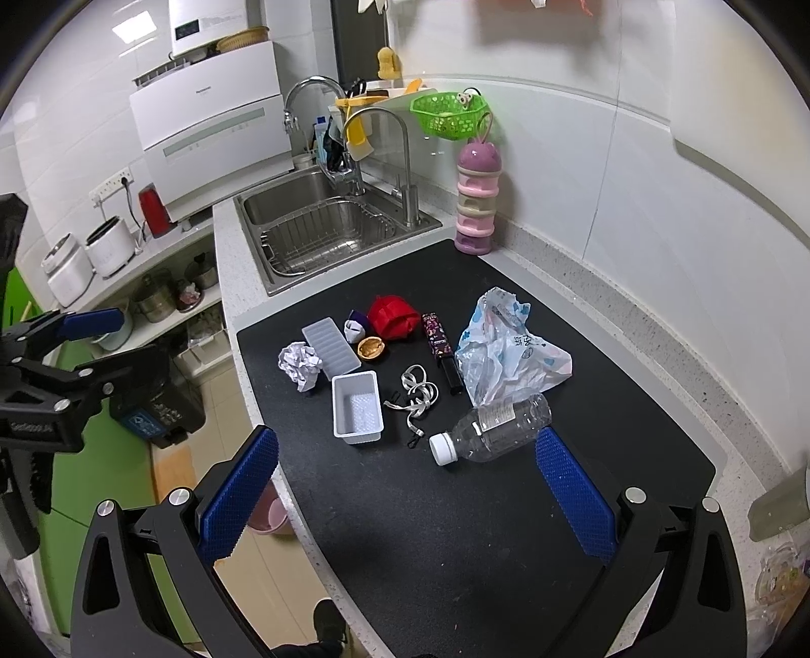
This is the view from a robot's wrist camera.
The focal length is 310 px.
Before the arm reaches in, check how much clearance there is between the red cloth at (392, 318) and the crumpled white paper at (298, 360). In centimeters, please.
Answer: 8.7
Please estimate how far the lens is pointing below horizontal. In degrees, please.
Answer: 46
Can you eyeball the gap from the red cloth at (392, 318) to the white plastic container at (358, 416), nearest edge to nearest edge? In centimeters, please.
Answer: 6.6
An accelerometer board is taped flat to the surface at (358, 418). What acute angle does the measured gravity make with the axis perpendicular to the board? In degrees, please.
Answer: 1
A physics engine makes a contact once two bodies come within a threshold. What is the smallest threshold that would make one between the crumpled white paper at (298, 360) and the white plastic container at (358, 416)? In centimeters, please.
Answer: 2.3
